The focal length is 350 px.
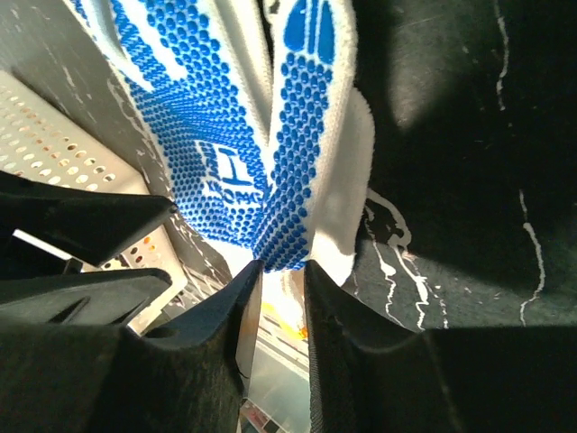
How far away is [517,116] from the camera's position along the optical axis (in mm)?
79

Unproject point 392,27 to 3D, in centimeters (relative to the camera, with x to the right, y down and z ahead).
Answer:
(2.5, -4.7, 8.5)

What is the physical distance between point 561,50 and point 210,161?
0.134 meters

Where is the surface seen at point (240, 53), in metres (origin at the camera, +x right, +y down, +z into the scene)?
(-0.015, -0.052, 0.110)

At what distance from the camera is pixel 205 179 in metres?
0.181

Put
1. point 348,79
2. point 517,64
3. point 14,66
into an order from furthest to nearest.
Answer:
point 14,66, point 348,79, point 517,64

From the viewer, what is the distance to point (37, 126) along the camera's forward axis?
332mm

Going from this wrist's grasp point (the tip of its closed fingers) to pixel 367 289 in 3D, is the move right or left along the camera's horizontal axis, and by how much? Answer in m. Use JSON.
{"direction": "right", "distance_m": 0.040}

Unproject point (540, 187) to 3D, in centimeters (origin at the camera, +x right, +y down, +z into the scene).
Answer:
(6.1, -0.8, 8.5)

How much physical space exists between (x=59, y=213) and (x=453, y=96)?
0.199 m

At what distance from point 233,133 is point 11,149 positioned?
287mm

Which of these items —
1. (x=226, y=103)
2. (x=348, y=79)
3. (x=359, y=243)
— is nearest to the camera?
(x=348, y=79)

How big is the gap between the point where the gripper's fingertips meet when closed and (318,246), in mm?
20

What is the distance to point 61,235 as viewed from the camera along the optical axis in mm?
201

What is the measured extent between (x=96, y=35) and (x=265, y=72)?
0.074 meters

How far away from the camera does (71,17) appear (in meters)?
0.203

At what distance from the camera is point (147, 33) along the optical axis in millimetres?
118

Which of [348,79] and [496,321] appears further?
[496,321]

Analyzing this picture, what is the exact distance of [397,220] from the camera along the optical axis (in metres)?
0.127

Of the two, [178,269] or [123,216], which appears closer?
[123,216]

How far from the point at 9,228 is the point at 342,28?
0.206m

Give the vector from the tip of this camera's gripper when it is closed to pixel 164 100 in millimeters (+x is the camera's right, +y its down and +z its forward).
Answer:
(-51, -71, 3)

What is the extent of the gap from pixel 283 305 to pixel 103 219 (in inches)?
4.46

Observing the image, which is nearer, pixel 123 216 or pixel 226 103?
pixel 226 103

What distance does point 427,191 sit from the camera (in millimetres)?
109

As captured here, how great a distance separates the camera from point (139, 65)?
135 mm

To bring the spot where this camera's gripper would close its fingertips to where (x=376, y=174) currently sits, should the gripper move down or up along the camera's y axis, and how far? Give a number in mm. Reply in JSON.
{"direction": "up", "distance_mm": 35}
